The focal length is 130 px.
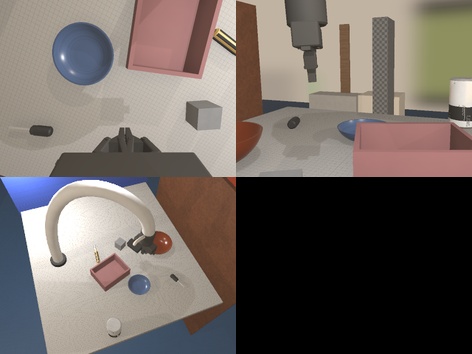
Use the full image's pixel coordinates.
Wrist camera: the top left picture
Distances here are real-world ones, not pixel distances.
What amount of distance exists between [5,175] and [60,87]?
289mm

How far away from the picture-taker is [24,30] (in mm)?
273

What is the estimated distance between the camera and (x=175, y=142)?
331mm

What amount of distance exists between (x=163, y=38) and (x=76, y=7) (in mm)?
189

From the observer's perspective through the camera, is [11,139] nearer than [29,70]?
No

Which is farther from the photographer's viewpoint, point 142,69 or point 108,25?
point 108,25

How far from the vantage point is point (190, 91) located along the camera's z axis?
0.303 meters

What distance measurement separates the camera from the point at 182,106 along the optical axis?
12.25 inches

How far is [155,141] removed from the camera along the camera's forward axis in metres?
0.330

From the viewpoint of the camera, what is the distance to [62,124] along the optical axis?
319 mm

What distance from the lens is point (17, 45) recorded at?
0.916ft

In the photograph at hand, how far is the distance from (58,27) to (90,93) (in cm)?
15.2

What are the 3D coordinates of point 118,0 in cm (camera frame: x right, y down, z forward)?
(0.2, -17.4, 26.3)

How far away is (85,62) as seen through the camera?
0.931ft

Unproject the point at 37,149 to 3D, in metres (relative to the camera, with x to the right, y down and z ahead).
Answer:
(-0.203, 0.153, 0.333)

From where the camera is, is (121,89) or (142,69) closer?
(142,69)

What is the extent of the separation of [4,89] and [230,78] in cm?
51.0
